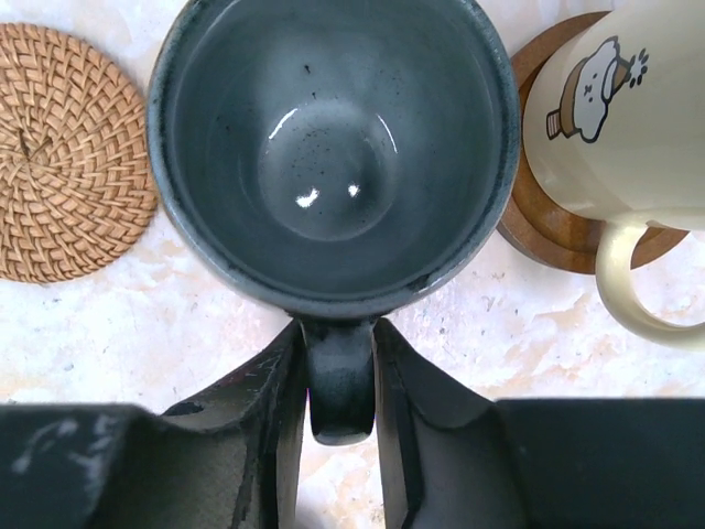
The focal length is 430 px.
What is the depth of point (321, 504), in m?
0.201
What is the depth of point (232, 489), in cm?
5.7
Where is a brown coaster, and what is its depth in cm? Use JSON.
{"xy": [77, 187], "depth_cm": 17.1}
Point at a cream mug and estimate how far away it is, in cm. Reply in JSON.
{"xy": [615, 112], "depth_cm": 12.2}
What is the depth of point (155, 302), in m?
0.184
